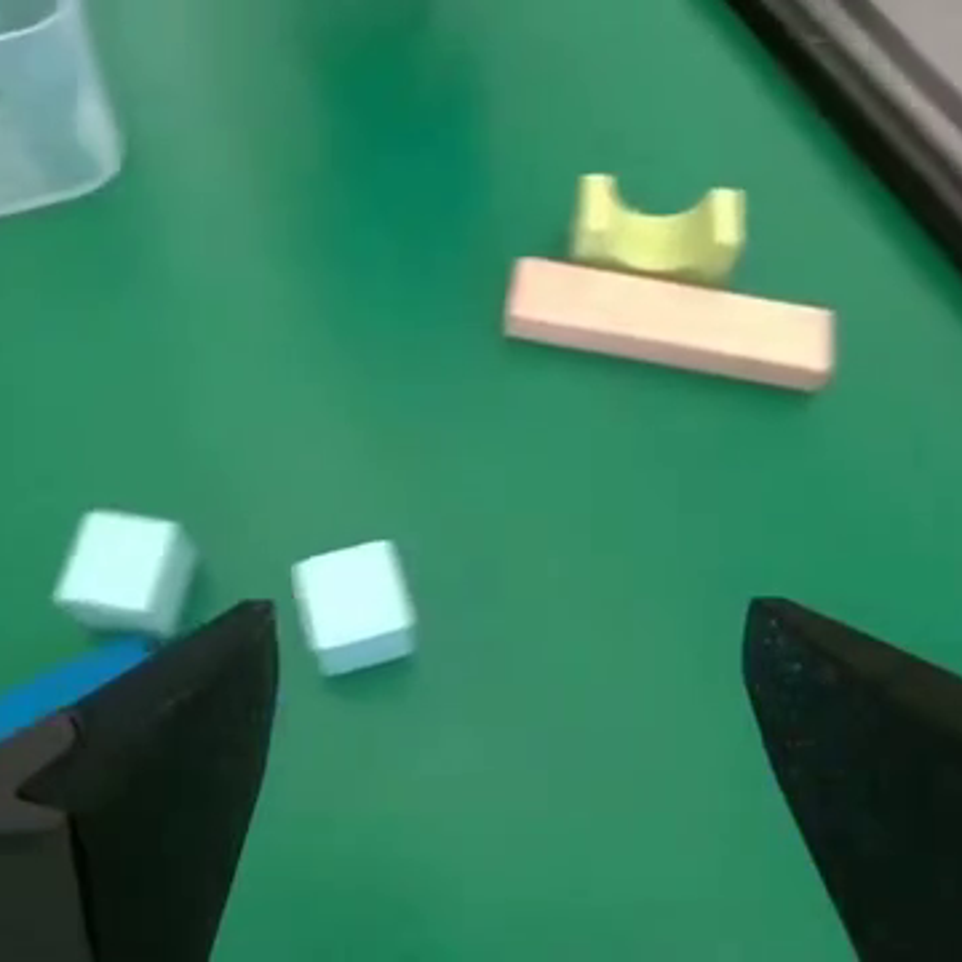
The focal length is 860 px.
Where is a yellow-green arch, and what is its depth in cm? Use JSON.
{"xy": [658, 228], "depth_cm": 34.5}
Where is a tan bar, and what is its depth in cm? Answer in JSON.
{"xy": [672, 319], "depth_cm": 32.6}
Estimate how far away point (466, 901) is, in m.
0.245
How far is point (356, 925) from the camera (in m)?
0.242
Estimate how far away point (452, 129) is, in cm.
39.2
